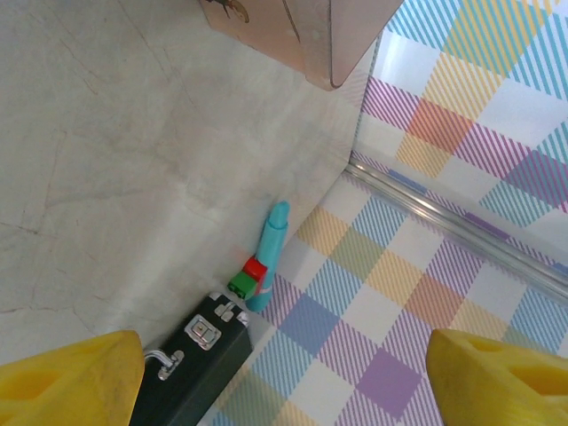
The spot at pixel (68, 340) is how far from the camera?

Around 25.9 cm.

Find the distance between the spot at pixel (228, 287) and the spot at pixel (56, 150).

Looks like 37.4 cm.

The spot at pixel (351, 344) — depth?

Maybe 66.1 cm.

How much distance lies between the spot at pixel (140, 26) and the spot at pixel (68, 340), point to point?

22.6 cm or so.

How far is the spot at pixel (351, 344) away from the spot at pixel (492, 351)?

Approximately 63.3 cm.

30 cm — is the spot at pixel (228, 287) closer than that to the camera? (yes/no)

no

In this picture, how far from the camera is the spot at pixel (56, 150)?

Roughly 16.7 cm from the viewpoint.

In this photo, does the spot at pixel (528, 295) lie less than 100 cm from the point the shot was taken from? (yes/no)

yes

